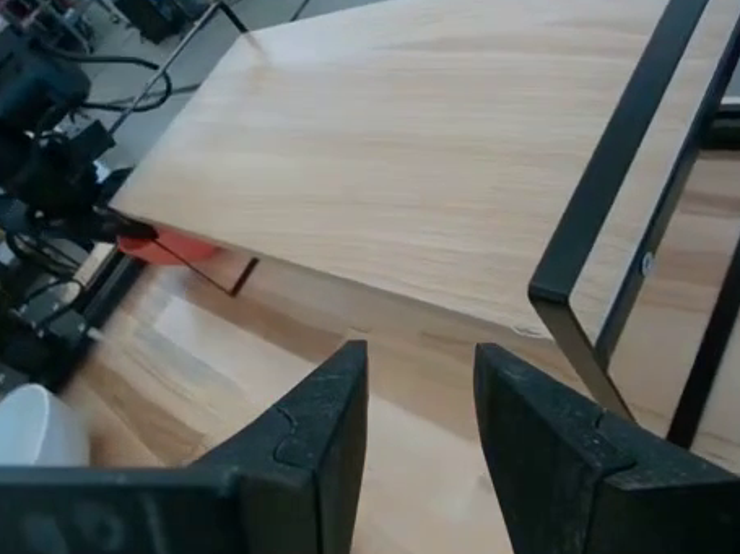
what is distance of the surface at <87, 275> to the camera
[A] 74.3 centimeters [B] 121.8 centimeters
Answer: [A]
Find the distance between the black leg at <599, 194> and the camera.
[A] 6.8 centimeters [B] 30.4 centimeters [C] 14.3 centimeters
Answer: [C]
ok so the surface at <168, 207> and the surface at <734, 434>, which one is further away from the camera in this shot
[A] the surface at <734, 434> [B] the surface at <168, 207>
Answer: [B]
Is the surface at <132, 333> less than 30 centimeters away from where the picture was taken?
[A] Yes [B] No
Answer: [B]
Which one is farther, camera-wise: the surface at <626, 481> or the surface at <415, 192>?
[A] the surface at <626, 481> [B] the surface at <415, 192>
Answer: [B]
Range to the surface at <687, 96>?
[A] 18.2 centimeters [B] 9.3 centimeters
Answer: [A]
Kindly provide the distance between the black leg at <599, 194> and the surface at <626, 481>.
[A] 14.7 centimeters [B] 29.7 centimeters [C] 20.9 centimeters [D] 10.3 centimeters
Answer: [D]
